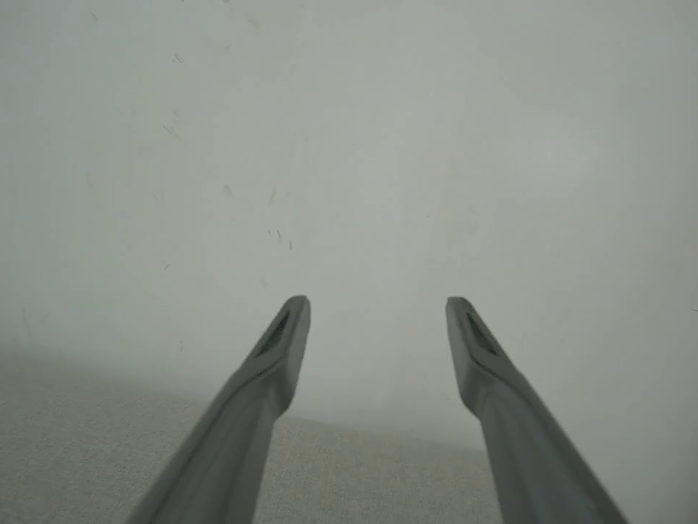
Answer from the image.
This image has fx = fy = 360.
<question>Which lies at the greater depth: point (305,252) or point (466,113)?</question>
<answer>Point (305,252), I'd say.</answer>
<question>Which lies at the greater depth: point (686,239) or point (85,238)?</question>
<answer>Point (85,238), I'd say.</answer>
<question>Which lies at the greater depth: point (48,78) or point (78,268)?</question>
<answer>Point (78,268), I'd say.</answer>
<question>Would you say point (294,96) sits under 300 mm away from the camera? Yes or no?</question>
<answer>No</answer>
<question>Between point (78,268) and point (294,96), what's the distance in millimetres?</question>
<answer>It comes to 431 mm.</answer>
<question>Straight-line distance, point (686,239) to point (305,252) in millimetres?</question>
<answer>About 534 mm, straight-line.</answer>
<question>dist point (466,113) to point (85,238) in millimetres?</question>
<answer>Straight line: 581 mm.</answer>
